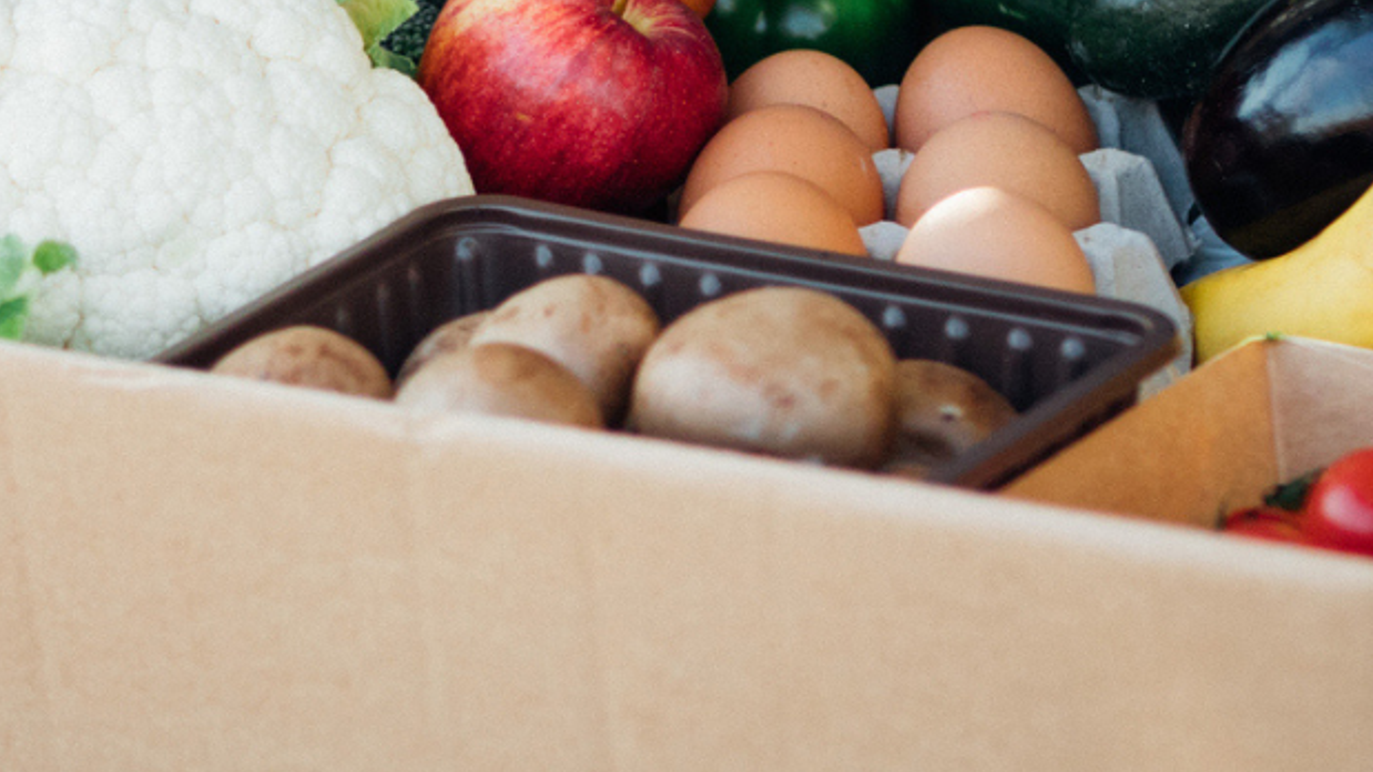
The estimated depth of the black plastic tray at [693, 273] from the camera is 105 cm.
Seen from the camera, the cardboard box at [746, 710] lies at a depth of 91 cm.
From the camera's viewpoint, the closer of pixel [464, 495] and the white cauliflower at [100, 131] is pixel [464, 495].
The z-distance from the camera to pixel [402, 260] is 107 cm.
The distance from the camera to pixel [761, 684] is 91 cm.
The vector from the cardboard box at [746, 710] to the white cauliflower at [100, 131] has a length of 25 cm.
